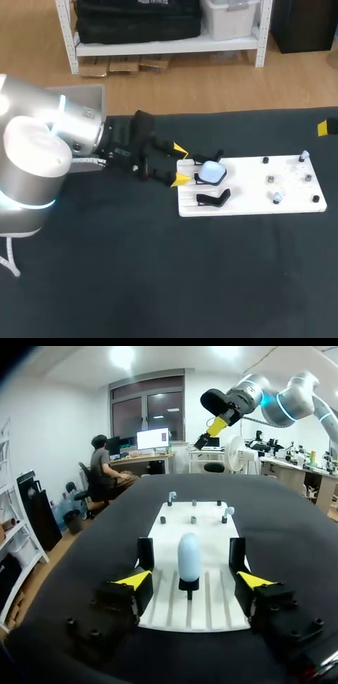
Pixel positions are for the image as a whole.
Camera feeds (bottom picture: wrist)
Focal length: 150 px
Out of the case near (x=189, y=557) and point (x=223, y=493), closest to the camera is the case near (x=189, y=557).
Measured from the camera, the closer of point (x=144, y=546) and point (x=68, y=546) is point (x=144, y=546).
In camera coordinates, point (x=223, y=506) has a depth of 33.7 cm.
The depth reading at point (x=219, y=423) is 23.2 cm.
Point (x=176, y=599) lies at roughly 14.5 cm from the camera.
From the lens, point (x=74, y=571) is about 19.9 cm away.
